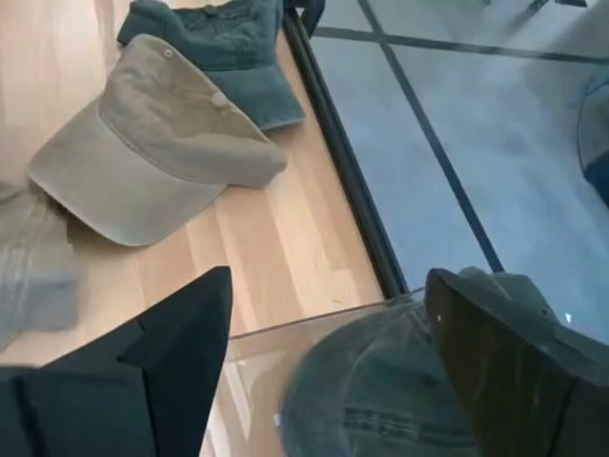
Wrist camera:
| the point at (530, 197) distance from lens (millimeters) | 2162 |
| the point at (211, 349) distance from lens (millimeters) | 86 |
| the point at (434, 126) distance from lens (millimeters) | 2084 |
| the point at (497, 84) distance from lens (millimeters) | 2490 |
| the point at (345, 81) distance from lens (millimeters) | 1950 |
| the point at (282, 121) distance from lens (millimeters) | 455 |
